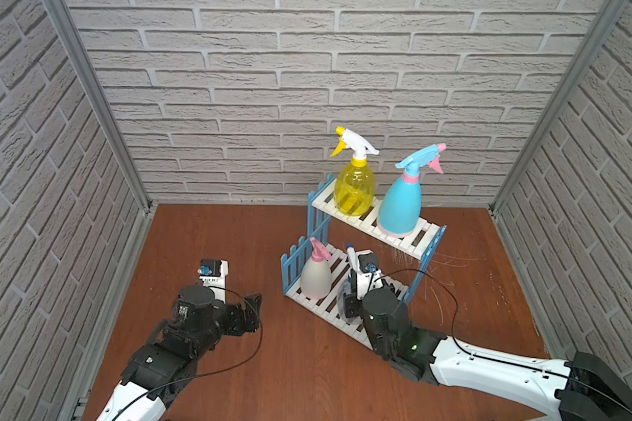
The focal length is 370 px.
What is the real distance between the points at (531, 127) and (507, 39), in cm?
28.5
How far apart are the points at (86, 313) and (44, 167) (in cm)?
38.4
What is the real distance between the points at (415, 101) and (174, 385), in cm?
88.2
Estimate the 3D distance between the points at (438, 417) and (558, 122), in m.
0.81
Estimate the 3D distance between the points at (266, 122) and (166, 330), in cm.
67.1
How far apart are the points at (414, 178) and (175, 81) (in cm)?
66.0
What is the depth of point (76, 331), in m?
0.91
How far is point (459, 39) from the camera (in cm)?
86.1
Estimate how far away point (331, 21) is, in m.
0.83
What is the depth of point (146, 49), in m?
0.88
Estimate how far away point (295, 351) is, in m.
0.92
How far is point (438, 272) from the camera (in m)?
1.07
